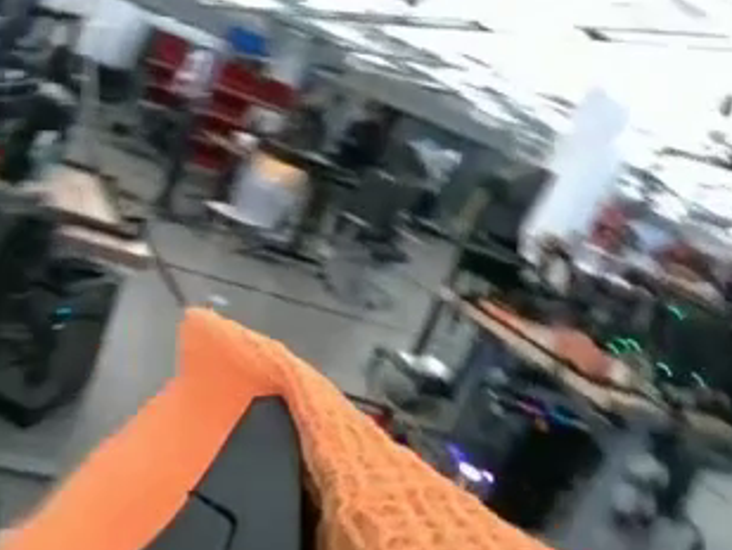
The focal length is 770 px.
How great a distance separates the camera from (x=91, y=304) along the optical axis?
2686 millimetres

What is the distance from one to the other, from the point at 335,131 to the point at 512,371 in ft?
7.297

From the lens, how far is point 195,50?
197.05 inches

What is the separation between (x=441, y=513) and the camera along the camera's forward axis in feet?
0.235

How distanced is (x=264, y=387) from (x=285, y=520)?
0.126 ft

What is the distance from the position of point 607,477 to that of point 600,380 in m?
0.512

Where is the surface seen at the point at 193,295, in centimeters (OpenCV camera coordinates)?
(-97.4, 11.1, 422.9)

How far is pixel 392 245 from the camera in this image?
537.3 cm

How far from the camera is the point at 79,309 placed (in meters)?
2.614

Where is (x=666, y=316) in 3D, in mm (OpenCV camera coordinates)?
(1350, 198, 3860)

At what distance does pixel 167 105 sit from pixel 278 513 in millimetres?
5276

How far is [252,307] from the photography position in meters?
4.401

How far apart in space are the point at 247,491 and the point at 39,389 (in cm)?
271.8

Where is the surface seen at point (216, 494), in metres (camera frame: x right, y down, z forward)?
(-0.014, 0.021, 0.071)

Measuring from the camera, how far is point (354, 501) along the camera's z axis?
74 mm

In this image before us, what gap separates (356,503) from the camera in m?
0.073

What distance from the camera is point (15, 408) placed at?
2.459 meters

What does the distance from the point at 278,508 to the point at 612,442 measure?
3.679 metres
